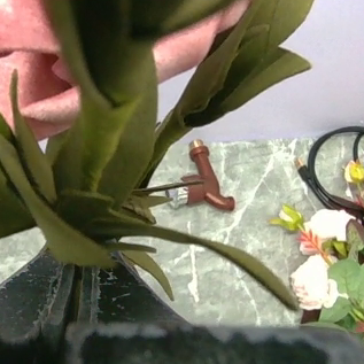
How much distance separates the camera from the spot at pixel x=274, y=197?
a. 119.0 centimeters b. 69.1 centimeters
b. 69.1 centimeters
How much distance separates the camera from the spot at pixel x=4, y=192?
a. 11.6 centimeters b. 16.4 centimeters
a. 11.6 centimeters
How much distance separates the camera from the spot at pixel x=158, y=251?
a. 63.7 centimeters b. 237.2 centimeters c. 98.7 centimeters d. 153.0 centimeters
a. 63.7 centimeters
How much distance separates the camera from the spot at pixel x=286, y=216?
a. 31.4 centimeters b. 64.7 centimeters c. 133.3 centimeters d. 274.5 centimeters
b. 64.7 centimeters
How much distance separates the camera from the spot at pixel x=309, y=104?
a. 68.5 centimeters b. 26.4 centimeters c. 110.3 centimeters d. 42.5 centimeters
a. 68.5 centimeters
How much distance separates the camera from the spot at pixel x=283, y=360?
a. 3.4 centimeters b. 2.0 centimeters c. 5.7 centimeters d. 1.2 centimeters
a. 3.4 centimeters
